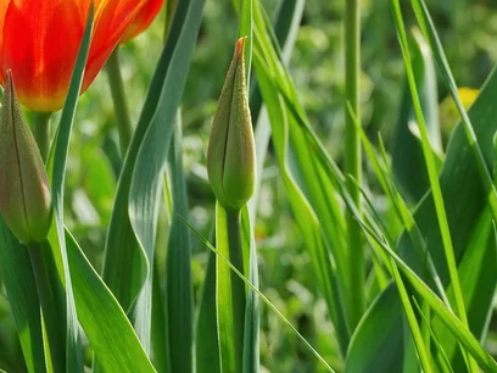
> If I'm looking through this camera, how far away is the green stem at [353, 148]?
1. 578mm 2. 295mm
1
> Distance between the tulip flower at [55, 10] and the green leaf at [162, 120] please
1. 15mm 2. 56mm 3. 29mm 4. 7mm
2
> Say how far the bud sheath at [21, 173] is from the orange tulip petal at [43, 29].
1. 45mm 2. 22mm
1
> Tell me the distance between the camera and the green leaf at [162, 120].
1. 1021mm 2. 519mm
2
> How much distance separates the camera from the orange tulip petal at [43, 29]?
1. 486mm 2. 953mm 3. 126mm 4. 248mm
1
